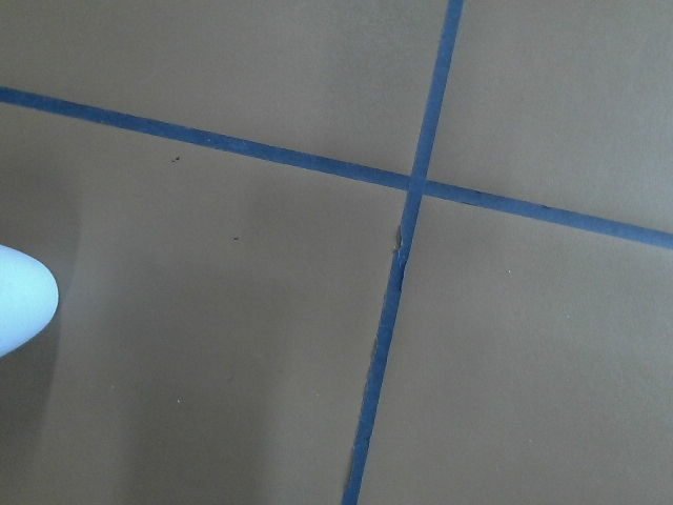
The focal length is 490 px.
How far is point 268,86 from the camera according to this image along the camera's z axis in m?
0.32

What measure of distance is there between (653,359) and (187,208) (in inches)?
12.92

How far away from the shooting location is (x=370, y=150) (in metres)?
0.33

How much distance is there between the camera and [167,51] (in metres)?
0.32

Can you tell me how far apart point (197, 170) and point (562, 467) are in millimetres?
312

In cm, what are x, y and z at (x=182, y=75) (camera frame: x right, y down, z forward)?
(-10.3, -11.6, 32.2)

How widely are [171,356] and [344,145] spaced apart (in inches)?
7.04

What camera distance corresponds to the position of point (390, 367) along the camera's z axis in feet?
1.06

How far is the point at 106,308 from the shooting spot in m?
0.32

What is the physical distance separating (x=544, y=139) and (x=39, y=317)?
337 mm

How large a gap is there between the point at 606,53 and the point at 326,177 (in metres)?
0.21

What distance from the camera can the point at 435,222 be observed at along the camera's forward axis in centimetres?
32.5

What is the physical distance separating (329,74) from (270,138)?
2.30 inches

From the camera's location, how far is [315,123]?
1.062 feet

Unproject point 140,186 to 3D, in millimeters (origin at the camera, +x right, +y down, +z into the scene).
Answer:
(-130, -42, 319)

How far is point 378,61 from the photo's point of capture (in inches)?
12.84

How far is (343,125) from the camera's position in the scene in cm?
32.4

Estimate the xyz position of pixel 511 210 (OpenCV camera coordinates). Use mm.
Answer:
(117, -27, 327)
